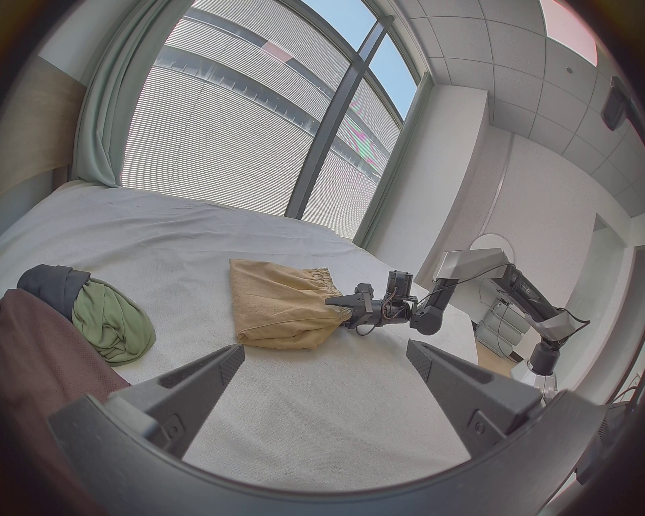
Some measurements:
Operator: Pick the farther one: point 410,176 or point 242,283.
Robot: point 410,176
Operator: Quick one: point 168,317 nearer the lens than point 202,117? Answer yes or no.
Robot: yes
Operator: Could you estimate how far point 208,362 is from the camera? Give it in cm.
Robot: approximately 6.1 centimetres
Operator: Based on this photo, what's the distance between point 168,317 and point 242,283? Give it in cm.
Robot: approximately 14.9 centimetres
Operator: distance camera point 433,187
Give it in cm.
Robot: approximately 172.4 centimetres
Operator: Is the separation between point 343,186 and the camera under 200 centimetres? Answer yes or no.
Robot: yes
